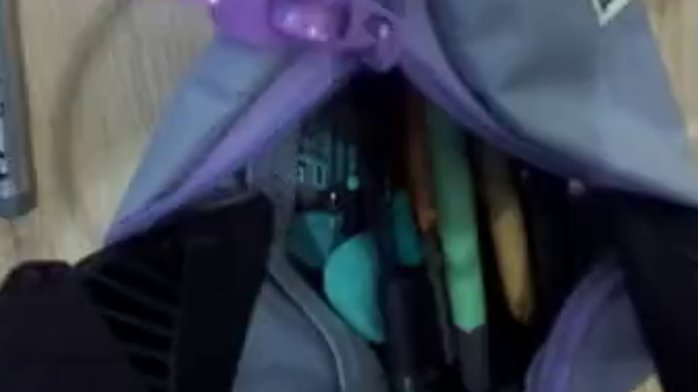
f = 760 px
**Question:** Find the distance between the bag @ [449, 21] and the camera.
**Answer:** Approximately 17.1 cm.

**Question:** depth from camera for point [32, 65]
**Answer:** Approximately 24.5 cm.

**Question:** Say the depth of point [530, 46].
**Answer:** Approximately 17.5 cm.

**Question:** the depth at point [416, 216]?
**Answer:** Approximately 21.9 cm.

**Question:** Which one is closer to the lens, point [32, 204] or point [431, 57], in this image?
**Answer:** Point [431, 57].

